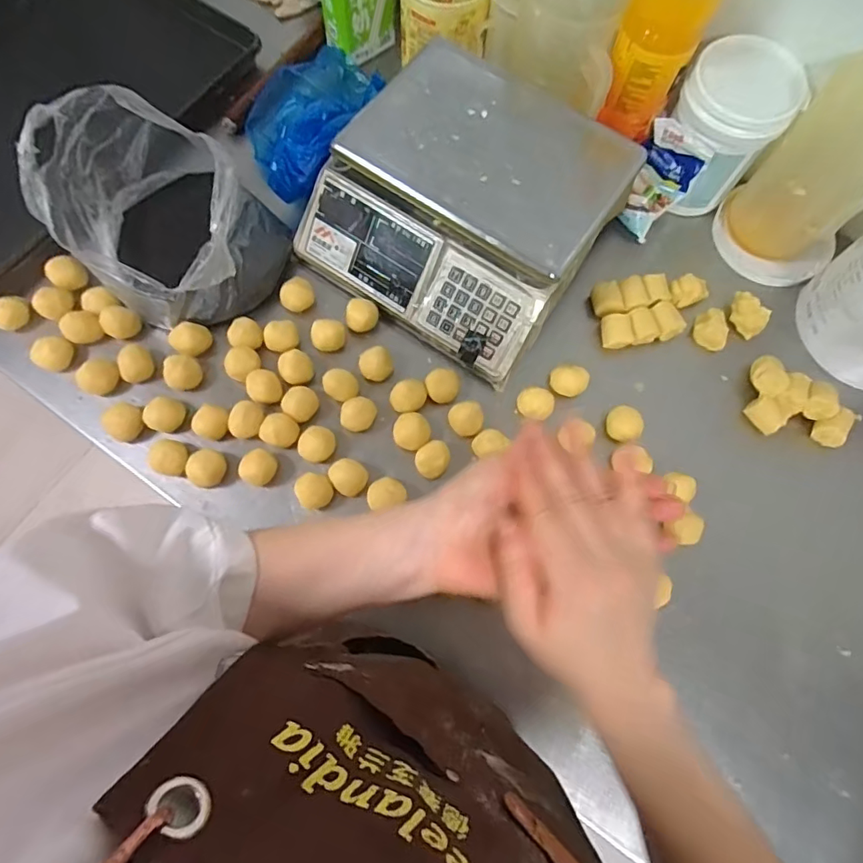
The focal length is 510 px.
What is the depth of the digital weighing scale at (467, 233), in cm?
63.8
